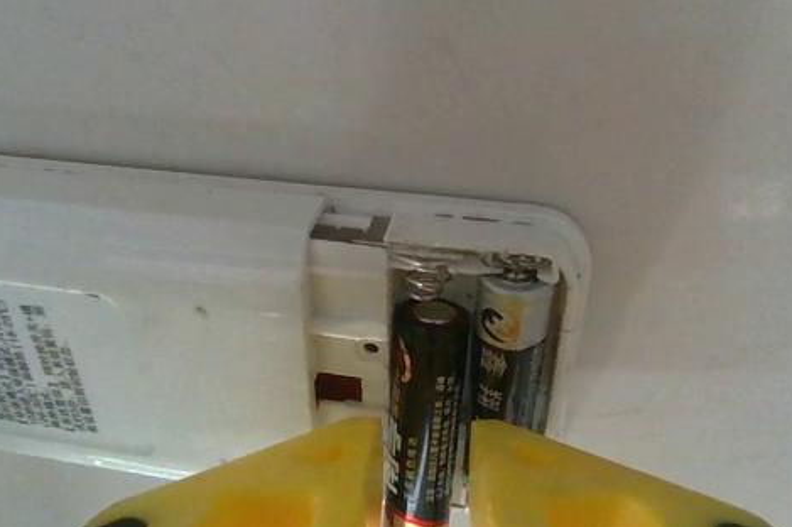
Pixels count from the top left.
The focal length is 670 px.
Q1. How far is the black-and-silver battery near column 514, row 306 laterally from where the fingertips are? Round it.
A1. right: 0.01 m

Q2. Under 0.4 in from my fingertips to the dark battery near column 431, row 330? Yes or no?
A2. no

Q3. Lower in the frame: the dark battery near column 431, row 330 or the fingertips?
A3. the fingertips

